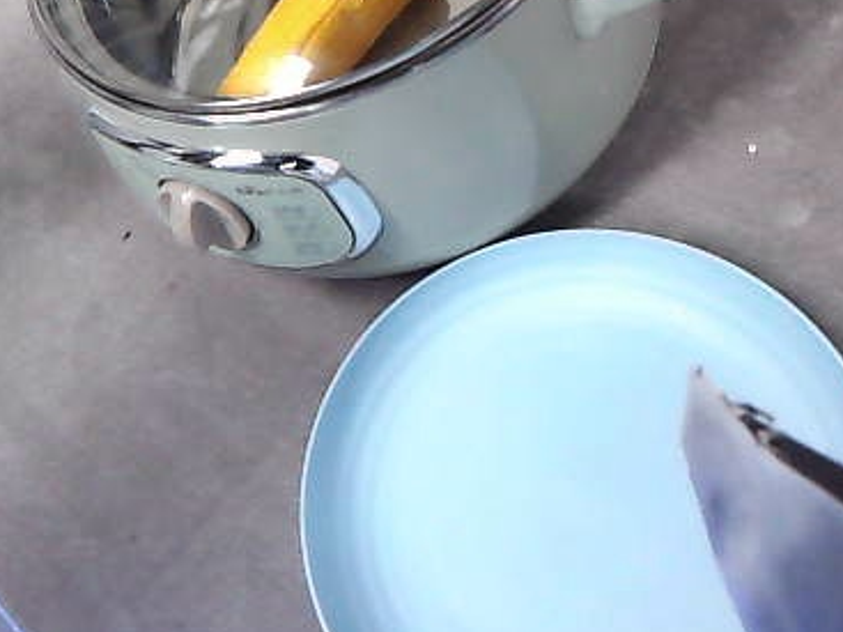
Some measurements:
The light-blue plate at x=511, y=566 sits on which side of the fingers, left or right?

right

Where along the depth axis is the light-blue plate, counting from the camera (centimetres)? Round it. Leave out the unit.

9

